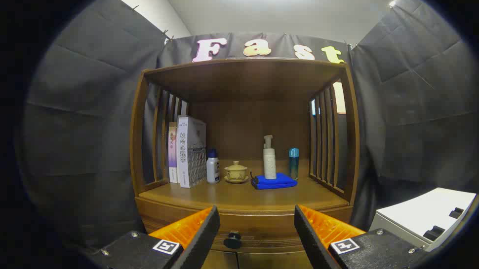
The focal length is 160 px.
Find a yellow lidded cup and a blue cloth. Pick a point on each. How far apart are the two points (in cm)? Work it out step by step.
Yellow lidded cup: at (236, 172), depth ≈ 52.9 cm
Blue cloth: at (274, 181), depth ≈ 48.5 cm
Difference in the image plane ≈ 12.5 cm
Depth difference = 52.9 − 48.5 = 4.4 cm
Distance = √(difference in the image plane² + depth difference²) = √(12.5² + 4.4²) = 13.3 cm
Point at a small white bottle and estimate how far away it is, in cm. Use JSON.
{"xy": [213, 167], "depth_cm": 52.1}
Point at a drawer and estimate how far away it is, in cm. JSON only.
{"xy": [257, 233], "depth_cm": 29.3}
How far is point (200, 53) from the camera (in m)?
1.13
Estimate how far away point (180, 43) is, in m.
1.14
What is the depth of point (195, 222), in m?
0.11
